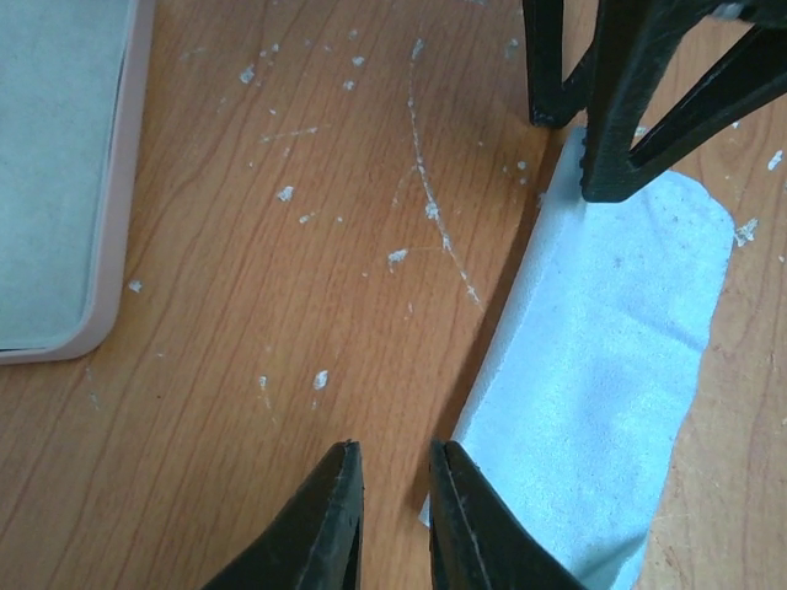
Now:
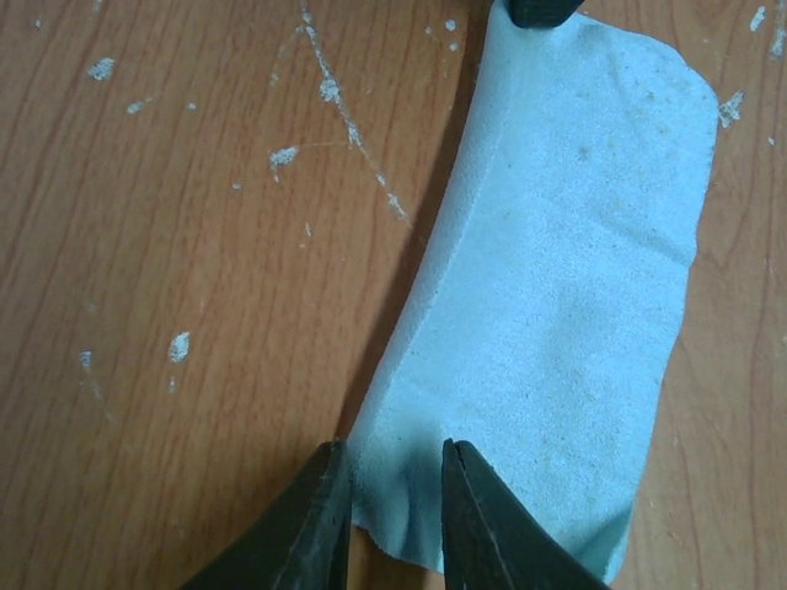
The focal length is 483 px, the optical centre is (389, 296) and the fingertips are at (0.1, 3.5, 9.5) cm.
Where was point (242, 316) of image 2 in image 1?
[363, 363]
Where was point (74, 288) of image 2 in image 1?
[259, 335]
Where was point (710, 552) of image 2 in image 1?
[703, 583]
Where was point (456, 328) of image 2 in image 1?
[516, 387]
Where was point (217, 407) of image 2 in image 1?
[341, 422]
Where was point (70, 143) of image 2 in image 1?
[263, 241]
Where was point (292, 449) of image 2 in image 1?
[388, 458]
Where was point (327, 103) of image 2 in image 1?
[429, 220]
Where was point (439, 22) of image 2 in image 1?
[513, 163]
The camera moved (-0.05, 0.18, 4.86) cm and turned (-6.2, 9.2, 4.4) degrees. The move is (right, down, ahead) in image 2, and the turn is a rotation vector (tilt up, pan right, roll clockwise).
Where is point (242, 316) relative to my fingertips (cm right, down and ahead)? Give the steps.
Match in image 1: (363, 363)
Lens distortion: small
Without the rotation = (363, 363) rotated by (6.2, -9.2, -4.4) degrees = (288, 316)
Shift in x = 288 - 242 = 46 px
Pixels from centre = 288 - 389 = -101 px
Depth = (focal length * move right - pixels from centre * move ahead) / shift = (483 * (-0.05) - (-101) * 4.86) / 46 = (-24.15 - (-490.86)) / 46 = 466.71 / 46 = 10.1 cm
Right of the camera = (x - centre x) * depth / focal length = (242 - 389) * 10.1 / 483 = -3.1 cm
Down from the camera = (y - centre y) * depth / focal length = (316 - 296) * 10.1 / 483 = 0.4 cm
Offset = (right, down, depth) - fingertips = (-3.1, 0.4, 10.1) - (0.1, 3.5, 9.5) = (-3.2, -3.1, 0.6) cm
If I closed now, would that point be between the fingertips? no
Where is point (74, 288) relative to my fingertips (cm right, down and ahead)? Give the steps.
Match in image 1: (259, 335)
Lens distortion: small
Without the rotation = (259, 335) rotated by (6.2, -9.2, -4.4) degrees = (174, 297)
Shift in x = 174 - 74 = 100 px
Pixels from centre = 174 - 389 = -215 px
Depth = (focal length * move right - pixels from centre * move ahead) / shift = (483 * (-0.05) - (-215) * 4.86) / 100 = (-24.15 - (-1044.9)) / 100 = 1020.75 / 100 = 10.2 cm
Right of the camera = (x - centre x) * depth / focal length = (74 - 389) * 10.2 / 483 = -6.7 cm
Down from the camera = (y - centre y) * depth / focal length = (288 - 296) * 10.2 / 483 = -0.2 cm
Offset = (right, down, depth) - fingertips = (-6.7, -0.2, 10.2) - (0.1, 3.5, 9.5) = (-6.8, -3.7, 0.7) cm
If I closed now, would that point be between the fingertips? no
